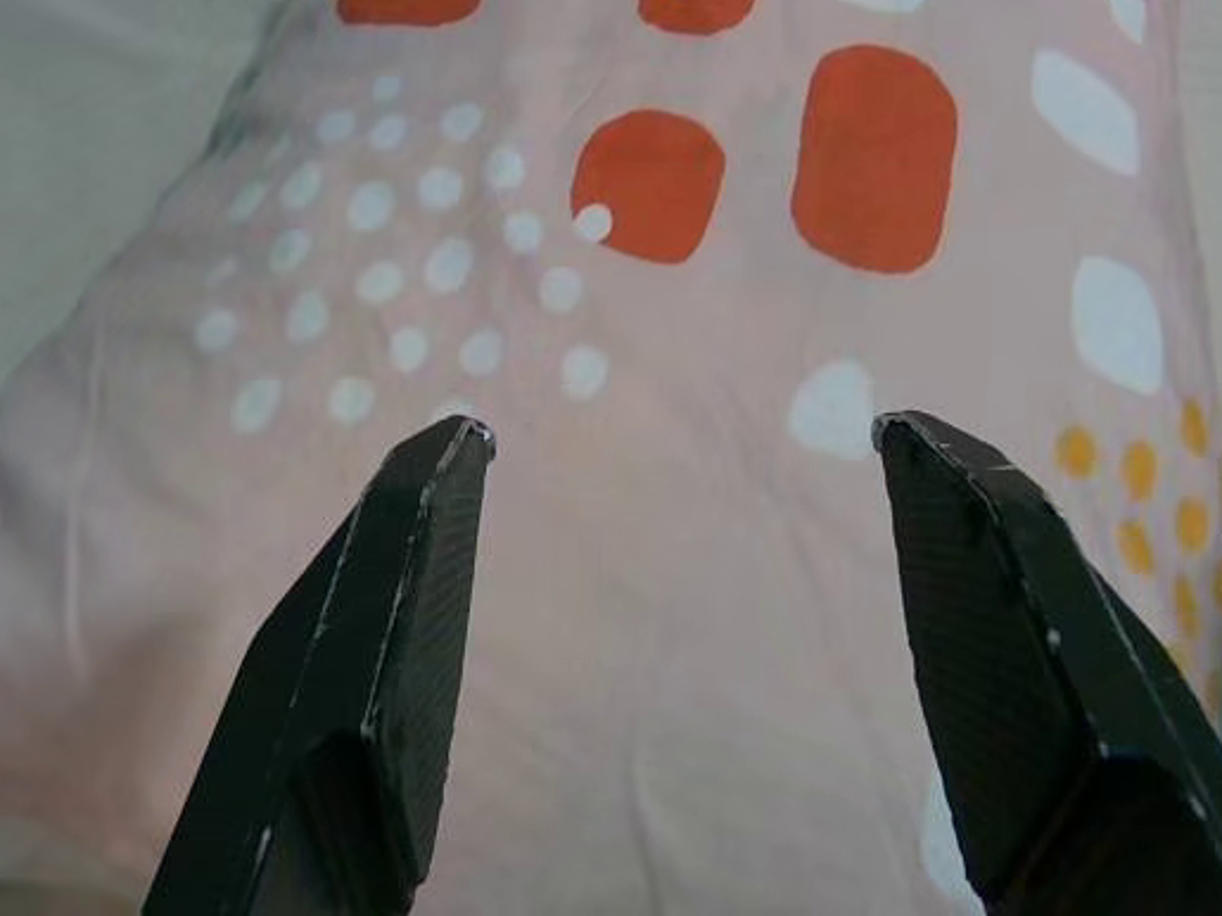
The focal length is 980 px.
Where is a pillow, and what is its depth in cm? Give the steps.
Pixel: (679, 229)
Edge pixels: (46, 345), (1206, 345)
Size in the image = 1206 - 46 = 1160 px
Actual size ≈ 32.2 cm
Depth = focal length × actual size / size in the image = 980 × 32.2 / 1160 = 27.2 cm
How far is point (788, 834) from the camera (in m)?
0.21
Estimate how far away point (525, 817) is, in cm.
21.8
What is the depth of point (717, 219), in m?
0.26
